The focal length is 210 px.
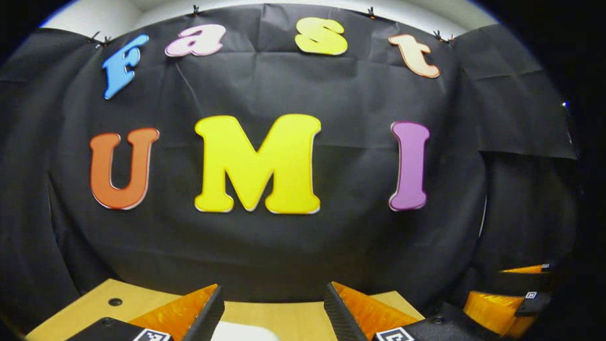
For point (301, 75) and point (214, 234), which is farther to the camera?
point (301, 75)

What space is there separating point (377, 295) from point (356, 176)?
0.476 m

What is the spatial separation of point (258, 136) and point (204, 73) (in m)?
0.316

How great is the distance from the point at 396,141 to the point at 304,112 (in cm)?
30.2

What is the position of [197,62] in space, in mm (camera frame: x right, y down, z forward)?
(-328, -424, 554)

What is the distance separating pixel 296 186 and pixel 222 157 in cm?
21.6

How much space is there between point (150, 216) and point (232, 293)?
1.214 feet

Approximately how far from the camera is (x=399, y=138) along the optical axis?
62.3 centimetres

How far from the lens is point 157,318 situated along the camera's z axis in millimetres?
55

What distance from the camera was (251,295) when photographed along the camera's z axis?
522 millimetres

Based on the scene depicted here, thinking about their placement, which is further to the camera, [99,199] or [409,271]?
[409,271]

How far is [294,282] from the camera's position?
0.544 meters

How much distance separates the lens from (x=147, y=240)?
18.76 inches

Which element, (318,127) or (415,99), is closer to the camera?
(318,127)

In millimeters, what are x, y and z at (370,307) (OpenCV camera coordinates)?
(38, 78, 84)

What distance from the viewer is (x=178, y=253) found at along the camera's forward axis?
1.604 feet

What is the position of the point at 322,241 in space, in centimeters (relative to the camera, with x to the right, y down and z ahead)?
(5.8, 22.1, 55.5)

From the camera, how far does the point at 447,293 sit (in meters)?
0.629

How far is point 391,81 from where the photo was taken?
0.654 meters

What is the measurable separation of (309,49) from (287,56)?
92 mm

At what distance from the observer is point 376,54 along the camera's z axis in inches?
26.26
